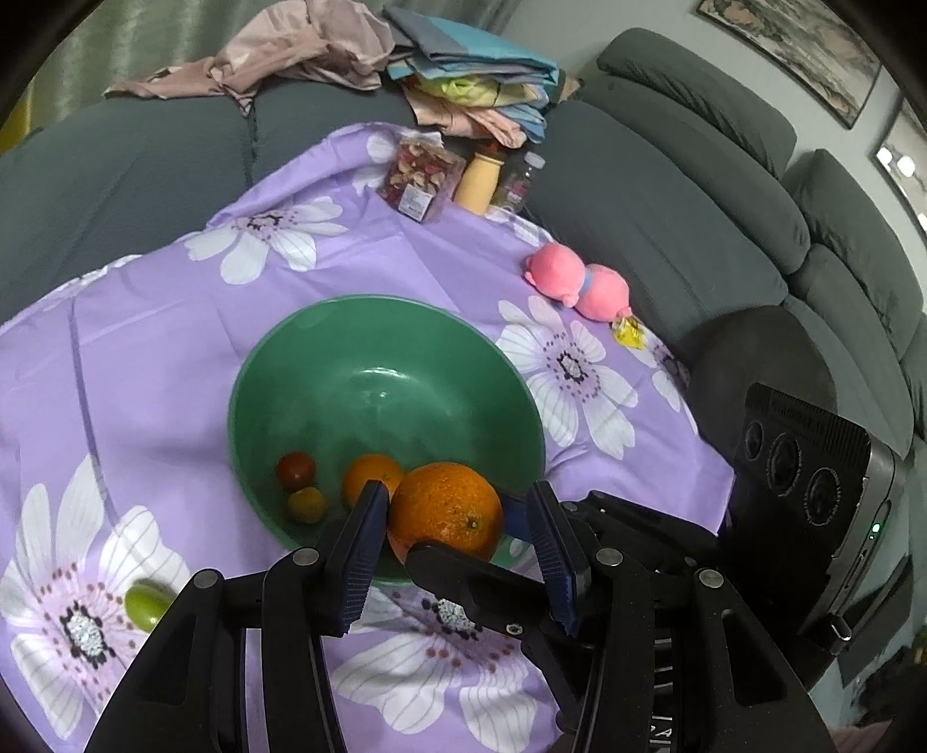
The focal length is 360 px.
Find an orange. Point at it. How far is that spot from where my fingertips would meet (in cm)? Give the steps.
Where the fingertips would meet: pixel (460, 489), depth ≈ 13.1 cm
Orange: pixel (446, 510), depth ≈ 10.4 cm
Ahead = object depth - fingertip depth = 10.4 - 13.1 = -2.7 cm
Right of the fingertips ≈ -0.4 cm
Down from the fingertips ≈ 0.0 cm
Distance = √(ahead² + right² + down²) = √((-2.7)² + (-0.4)² + 0.0²) = 2.7 cm
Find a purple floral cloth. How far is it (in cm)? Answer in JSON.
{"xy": [174, 359], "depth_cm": 23.9}
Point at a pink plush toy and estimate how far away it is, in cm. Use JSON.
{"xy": [577, 281], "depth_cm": 49.4}
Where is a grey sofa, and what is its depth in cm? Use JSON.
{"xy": [696, 232], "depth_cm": 53.6}
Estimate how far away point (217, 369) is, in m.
0.246
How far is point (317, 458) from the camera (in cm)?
24.6
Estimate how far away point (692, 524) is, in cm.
14.2
